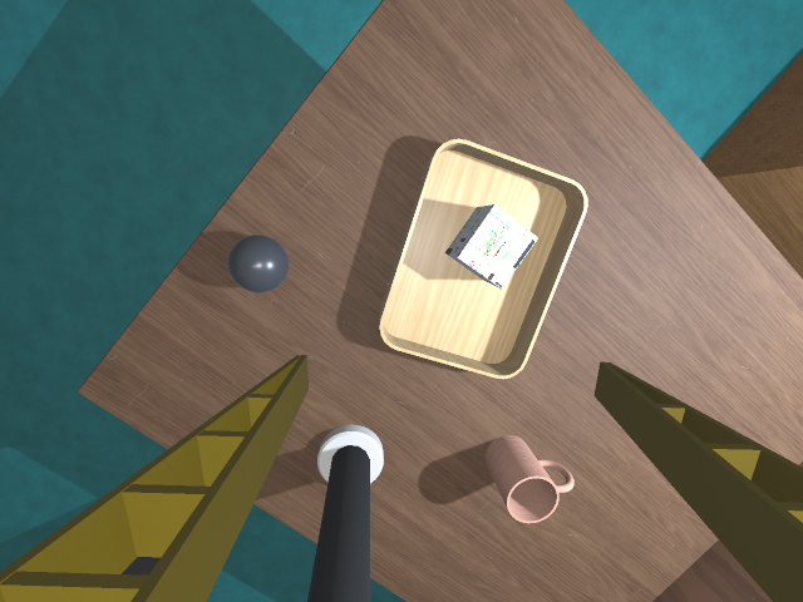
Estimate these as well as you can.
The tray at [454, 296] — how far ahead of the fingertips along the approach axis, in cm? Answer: 36.2 centimeters
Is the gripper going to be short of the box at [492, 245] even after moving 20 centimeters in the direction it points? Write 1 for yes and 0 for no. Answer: 1
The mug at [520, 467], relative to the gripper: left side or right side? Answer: Right
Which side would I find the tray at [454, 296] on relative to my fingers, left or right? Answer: Right
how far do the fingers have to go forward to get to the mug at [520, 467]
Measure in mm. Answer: 286 millimeters
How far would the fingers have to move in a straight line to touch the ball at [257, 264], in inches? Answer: 13.1 inches
